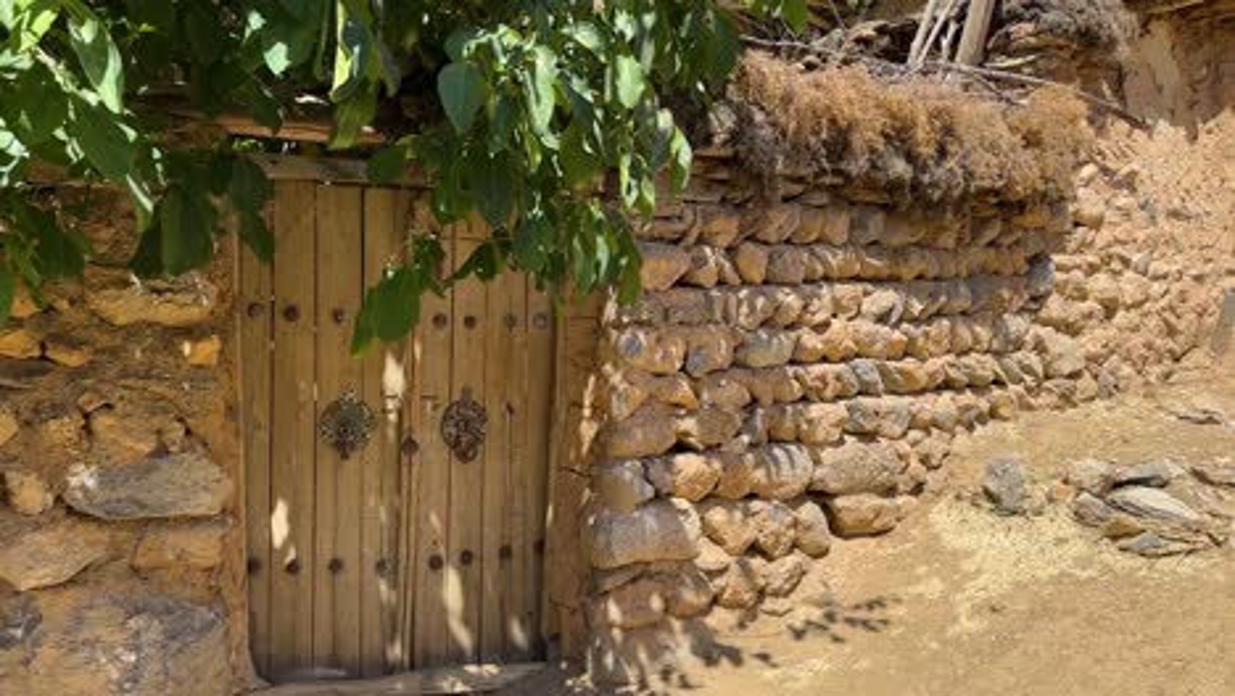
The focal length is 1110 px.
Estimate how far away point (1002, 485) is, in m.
4.547
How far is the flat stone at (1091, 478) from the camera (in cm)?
453.1
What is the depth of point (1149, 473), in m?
4.473
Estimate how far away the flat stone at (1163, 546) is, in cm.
414.5
